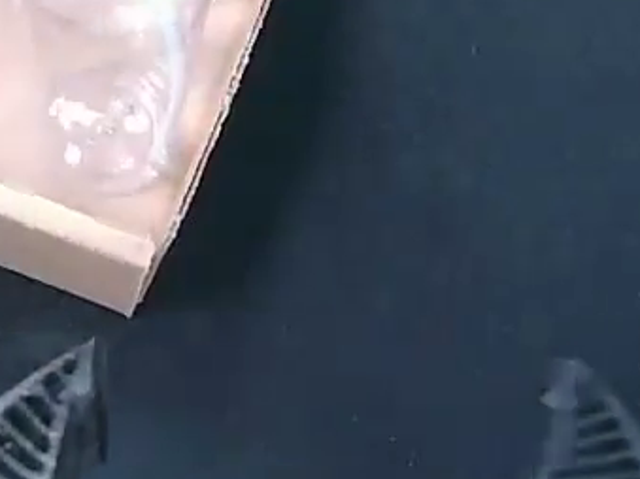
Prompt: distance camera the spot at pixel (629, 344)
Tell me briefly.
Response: Maybe 0.252 m.

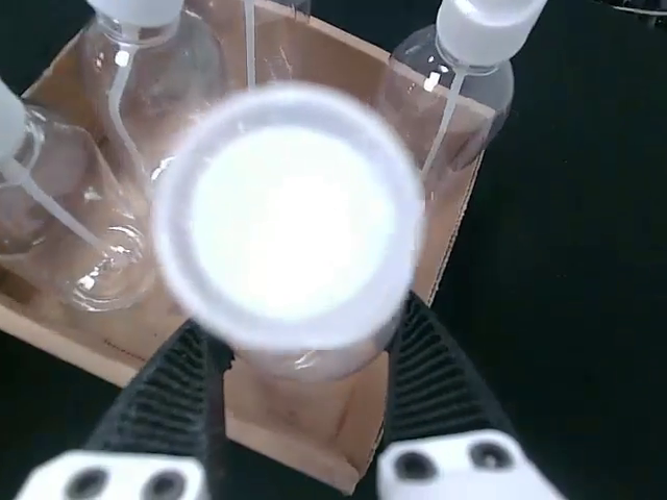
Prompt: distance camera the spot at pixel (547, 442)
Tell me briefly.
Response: Maybe 0.193 m.

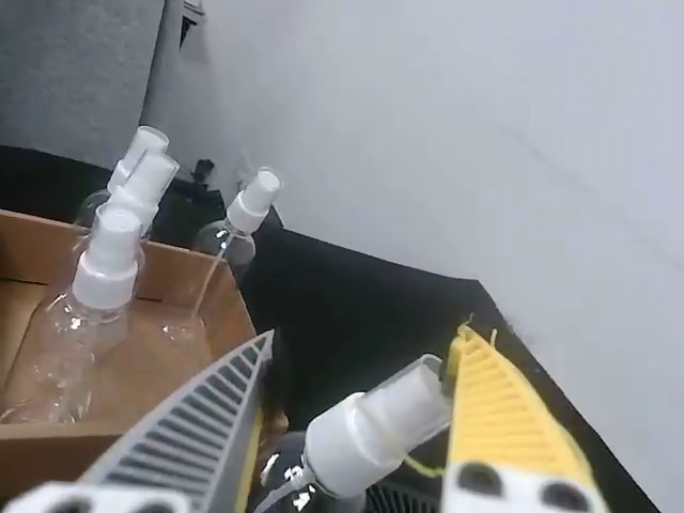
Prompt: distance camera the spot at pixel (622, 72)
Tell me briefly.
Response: Maybe 0.583 m.

